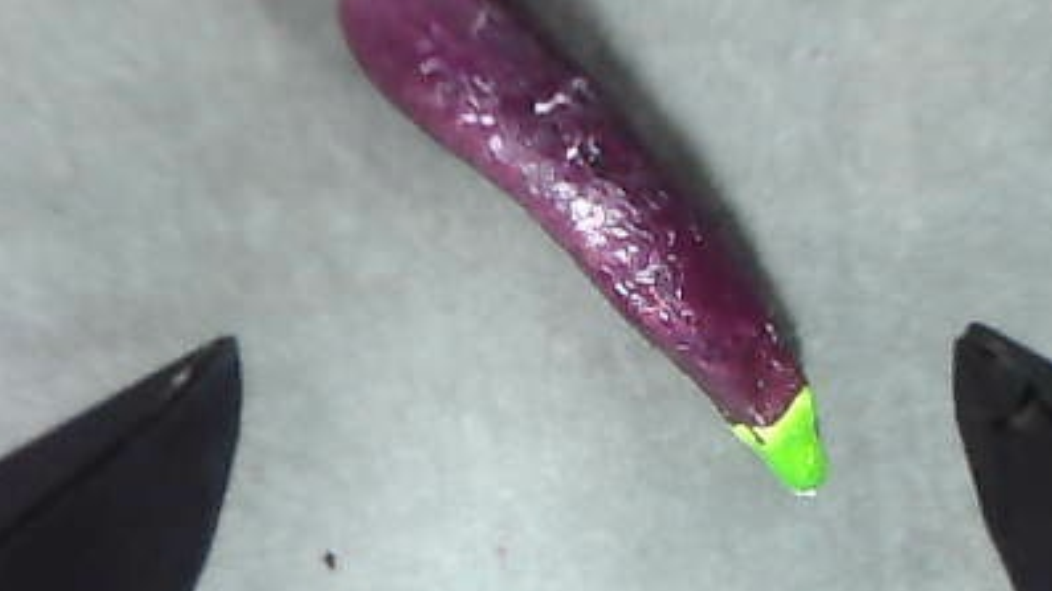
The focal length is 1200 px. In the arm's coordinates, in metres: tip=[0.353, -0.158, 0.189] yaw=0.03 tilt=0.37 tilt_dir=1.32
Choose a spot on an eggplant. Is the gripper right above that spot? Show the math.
Eggplant: pixel (571, 189)
Where the gripper would land: (533, 229)
Offset right in the image ~ 0.007 m
Offset up in the image ~ 0.012 m
Image right, in the arm's axes = (cos(yaw), sin(yaw)) = (cos(0.03), sin(0.03)) = (1.000, 0.030)
Image up, in the arm's axes = (-sin(yaw), cos(yaw)) = (-0.030, 1.000)
Move = offset right * image right + offset up * image up = 0.007 * (1.000, 0.030) + 0.012 * (-0.030, 1.000) = (0.007, 0.012) m
Target = tip + move = (0.353, -0.158) + (0.007, 0.012) = (0.360, -0.146) m
Distance to move = sqrt(0.007**2 + 0.012**2) = 0.014 m
Lined up (within 0.02 m)? 0.014 < 0.02, so yes
